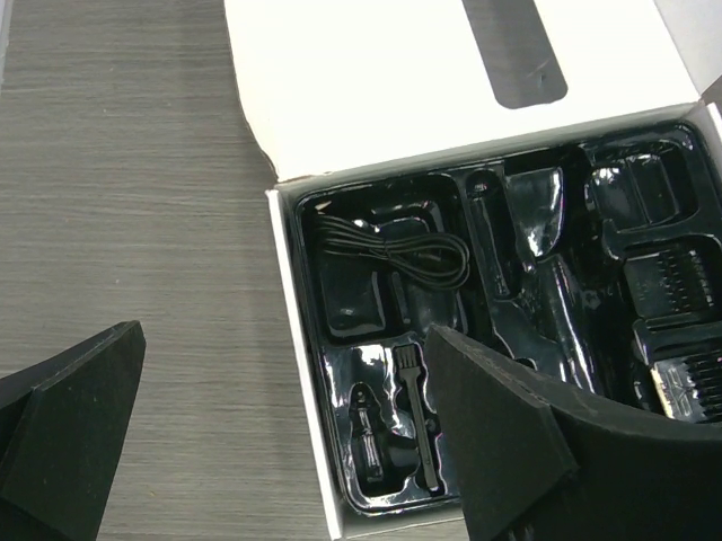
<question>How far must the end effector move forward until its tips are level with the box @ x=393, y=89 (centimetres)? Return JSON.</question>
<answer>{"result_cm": 20.2}</answer>
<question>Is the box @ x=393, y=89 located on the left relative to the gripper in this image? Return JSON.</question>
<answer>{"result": false}</answer>
